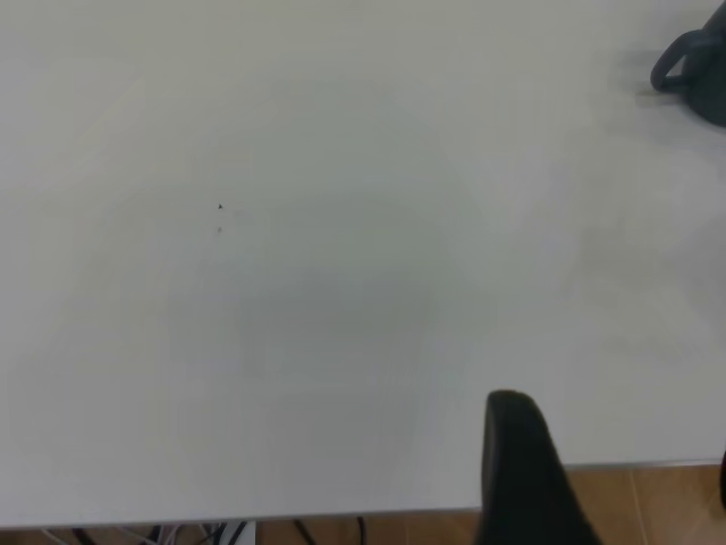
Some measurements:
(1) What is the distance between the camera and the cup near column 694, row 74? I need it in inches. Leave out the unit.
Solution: 21.3
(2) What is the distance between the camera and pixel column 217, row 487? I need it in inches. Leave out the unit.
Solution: 17.9
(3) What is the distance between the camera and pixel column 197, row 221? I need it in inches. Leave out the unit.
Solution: 21.4
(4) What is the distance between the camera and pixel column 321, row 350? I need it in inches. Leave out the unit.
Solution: 19.6
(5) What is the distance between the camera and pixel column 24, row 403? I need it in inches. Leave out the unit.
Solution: 18.9
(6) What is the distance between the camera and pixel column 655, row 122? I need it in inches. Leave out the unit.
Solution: 23.1
